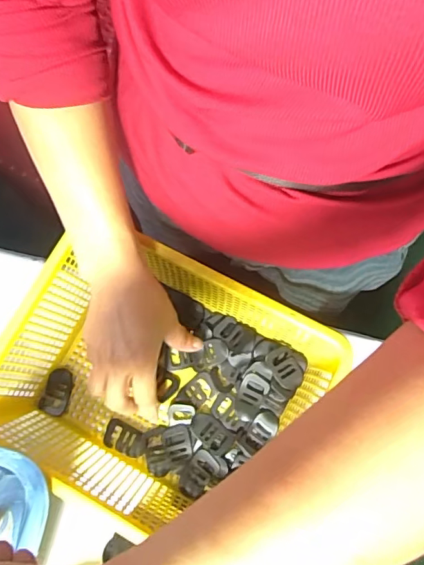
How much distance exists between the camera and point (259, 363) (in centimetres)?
44.8

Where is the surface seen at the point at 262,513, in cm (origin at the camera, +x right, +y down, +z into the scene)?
(1.6, 7.1, 14.9)

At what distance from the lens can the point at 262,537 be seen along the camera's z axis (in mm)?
145

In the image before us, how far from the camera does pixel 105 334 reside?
1.244 feet

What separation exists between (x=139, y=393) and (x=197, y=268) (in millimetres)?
117

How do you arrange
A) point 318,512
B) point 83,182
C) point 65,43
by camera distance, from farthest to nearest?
point 83,182, point 65,43, point 318,512

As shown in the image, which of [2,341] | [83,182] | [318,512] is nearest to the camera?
[318,512]

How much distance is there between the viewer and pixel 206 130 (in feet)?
0.908

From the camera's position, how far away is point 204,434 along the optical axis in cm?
44.6

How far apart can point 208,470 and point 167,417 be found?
6.0cm

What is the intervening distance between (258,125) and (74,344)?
31.3 cm

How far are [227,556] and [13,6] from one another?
0.300 m

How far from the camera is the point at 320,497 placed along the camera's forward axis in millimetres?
145

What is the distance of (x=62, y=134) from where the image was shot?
0.309 meters

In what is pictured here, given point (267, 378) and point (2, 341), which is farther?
point (267, 378)

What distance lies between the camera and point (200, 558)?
0.150 meters

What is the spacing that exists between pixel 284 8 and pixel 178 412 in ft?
1.214

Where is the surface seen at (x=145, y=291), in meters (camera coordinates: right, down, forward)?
(-0.053, 0.007, 0.372)

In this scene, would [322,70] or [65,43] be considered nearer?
[322,70]

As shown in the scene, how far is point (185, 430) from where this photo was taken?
0.448 m

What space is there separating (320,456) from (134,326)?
243 mm

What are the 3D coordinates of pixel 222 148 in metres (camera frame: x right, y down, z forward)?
(0.007, -0.083, 0.281)

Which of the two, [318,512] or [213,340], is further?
[213,340]
